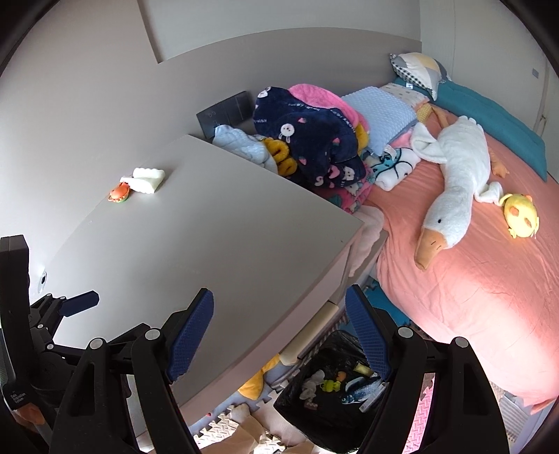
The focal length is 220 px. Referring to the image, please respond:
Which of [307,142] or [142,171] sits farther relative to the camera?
[307,142]

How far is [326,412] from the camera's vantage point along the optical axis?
0.61 m

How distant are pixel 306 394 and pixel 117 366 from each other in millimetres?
814

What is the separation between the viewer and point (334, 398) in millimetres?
643

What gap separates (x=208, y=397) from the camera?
0.20m

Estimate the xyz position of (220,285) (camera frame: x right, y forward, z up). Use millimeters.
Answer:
(-67, 231, -58)

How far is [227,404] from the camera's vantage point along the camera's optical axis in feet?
2.31

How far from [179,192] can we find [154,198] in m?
0.06

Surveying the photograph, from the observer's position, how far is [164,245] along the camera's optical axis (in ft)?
0.91

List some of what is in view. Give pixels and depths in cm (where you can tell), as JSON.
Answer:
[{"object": "toy", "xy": [120, 193], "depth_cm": 34.9}, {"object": "black trash bag", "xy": [335, 394], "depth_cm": 65.1}, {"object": "yellow star plush", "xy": [258, 384], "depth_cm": 72.8}, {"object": "pink sheet", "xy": [472, 279]}, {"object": "foam", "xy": [149, 178], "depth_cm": 35.0}, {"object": "white goose plush", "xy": [455, 182], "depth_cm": 50.8}]

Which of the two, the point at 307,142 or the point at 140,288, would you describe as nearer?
the point at 140,288

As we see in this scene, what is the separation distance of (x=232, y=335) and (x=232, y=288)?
53mm

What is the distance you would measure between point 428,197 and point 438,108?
0.95m

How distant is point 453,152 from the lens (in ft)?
1.78

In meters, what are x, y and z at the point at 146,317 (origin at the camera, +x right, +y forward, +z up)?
(-0.167, 0.217, -0.104)

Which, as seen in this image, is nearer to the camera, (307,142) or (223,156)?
(223,156)

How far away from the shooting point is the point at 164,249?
10.76 inches

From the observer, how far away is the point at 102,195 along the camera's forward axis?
0.40 meters
